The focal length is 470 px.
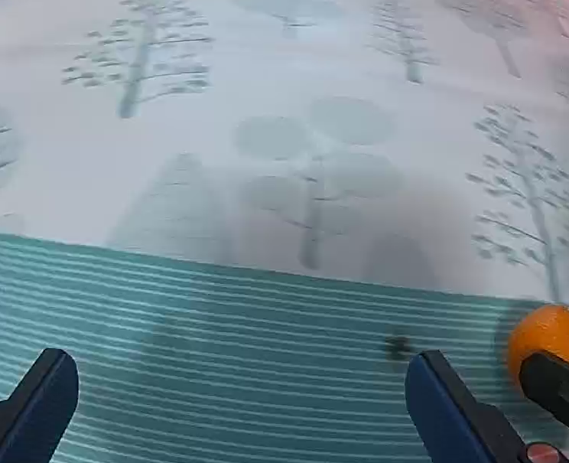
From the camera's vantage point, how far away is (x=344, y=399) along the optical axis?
17.3 cm

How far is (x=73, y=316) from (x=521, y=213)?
0.730ft

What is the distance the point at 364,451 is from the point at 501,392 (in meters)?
0.067

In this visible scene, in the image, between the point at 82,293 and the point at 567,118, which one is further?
the point at 567,118

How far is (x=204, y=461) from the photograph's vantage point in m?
0.156

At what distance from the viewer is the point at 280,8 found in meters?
0.287

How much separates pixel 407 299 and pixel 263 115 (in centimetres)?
11.6

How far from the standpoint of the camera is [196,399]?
16.7cm

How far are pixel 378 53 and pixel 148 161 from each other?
0.157 metres

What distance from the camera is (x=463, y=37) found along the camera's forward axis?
0.297 m

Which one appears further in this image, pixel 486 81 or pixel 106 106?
pixel 486 81

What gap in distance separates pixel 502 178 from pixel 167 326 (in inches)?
7.36

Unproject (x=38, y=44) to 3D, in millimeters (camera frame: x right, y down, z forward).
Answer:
(-153, -120, 252)

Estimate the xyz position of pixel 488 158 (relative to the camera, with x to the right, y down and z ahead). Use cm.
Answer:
(11.4, -4.0, 24.2)

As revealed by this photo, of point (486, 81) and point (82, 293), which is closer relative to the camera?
point (82, 293)

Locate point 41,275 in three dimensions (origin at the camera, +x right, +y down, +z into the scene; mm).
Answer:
(-104, 19, 183)

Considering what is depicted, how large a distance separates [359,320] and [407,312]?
2.2 centimetres

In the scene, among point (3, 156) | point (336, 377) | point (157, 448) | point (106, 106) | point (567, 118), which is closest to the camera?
point (157, 448)

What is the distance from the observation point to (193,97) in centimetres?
23.9

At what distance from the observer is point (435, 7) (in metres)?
0.312

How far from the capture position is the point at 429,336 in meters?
0.190

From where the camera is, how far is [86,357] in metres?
0.169

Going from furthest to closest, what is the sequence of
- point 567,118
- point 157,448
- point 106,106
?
point 567,118 > point 106,106 > point 157,448
